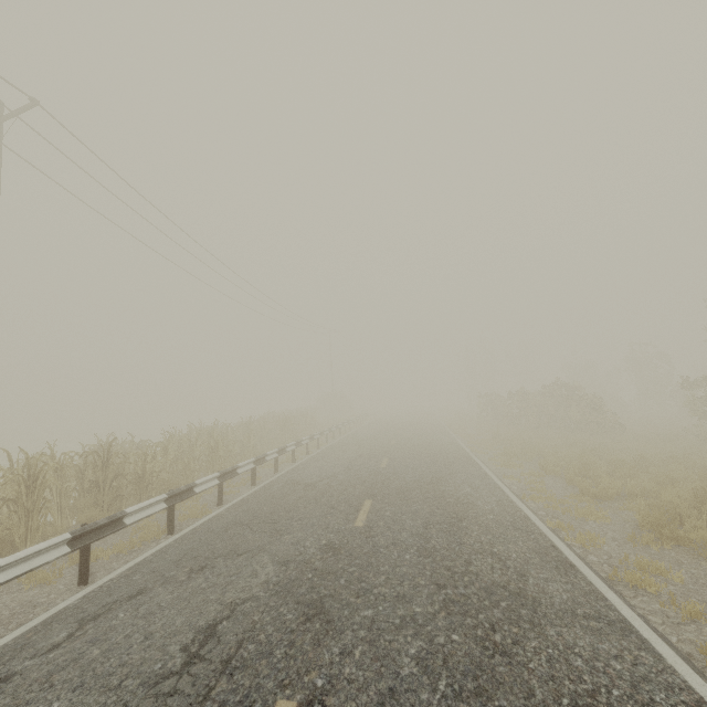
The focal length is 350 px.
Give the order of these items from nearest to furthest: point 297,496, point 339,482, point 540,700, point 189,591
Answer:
point 540,700, point 189,591, point 297,496, point 339,482

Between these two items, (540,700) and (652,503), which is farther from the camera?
(652,503)

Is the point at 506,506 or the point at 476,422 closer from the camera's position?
the point at 506,506

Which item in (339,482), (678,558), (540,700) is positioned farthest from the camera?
(339,482)

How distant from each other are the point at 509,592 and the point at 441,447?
42.2 feet

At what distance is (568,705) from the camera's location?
9.74ft

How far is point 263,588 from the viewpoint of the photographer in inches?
191

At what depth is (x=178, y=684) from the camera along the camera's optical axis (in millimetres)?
3246

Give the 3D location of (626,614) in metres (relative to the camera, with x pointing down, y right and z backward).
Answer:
(3.14, 3.29, -4.25)

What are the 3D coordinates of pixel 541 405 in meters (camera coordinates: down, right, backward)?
(3.58, 12.85, -24.11)

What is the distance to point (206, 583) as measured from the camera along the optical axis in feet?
16.6

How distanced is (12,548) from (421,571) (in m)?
7.44

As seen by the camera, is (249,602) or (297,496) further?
(297,496)

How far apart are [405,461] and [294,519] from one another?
7.08 m

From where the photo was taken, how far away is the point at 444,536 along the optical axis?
21.2 feet

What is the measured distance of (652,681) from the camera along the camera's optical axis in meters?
3.25

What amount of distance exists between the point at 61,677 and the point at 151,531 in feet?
14.2

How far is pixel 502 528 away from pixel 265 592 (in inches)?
182
